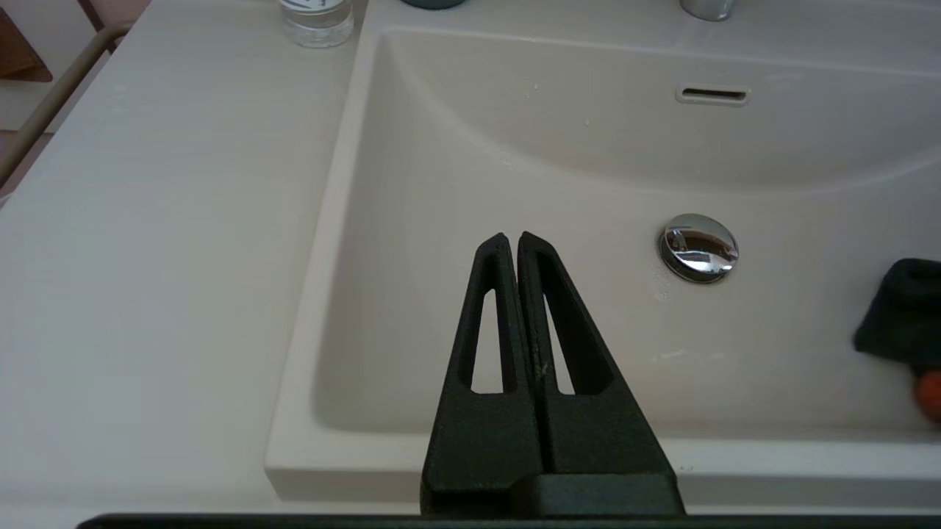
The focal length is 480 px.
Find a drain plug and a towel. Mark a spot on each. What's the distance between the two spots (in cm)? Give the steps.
Drain plug: at (699, 246), depth ≈ 43.1 cm
Towel: at (900, 313), depth ≈ 38.6 cm
Offset across the image ≈ 15.7 cm
Depth offset = 43.1 - 38.6 = 4.5 cm
Distance = √(offset across the image² + depth offset²) = √(15.7² + 4.5²) = 16.3 cm
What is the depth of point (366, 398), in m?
0.279
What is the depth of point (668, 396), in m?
0.360
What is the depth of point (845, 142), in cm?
44.2
